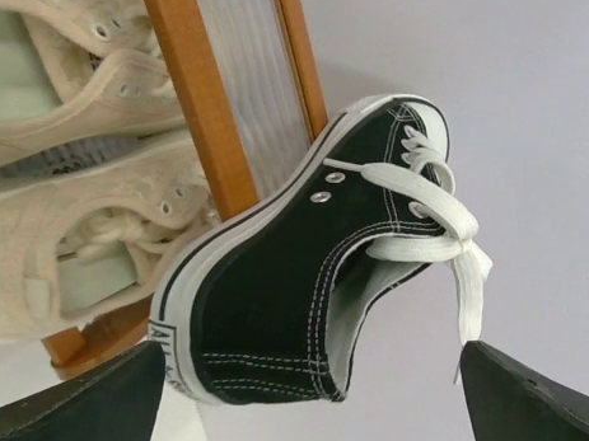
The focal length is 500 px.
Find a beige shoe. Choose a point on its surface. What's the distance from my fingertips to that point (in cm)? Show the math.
Where the fingertips would meet: pixel (311, 351), depth ≈ 14.9 cm
Beige shoe: pixel (26, 259), depth ≈ 20.2 cm
Forward = object depth - fingertip depth = 20.2 - 14.9 = 5.3 cm
Right of the fingertips ≈ -11.8 cm
Down from the fingertips ≈ -3.0 cm
Straight-line distance = √(forward² + right² + down²) = √(5.3² + (-11.8)² + (-3.0)²) = 13.3 cm
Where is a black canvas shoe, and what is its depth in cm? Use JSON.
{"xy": [263, 304], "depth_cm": 16.9}
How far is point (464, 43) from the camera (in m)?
0.316
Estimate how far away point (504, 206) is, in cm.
34.5
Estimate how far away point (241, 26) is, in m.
0.232
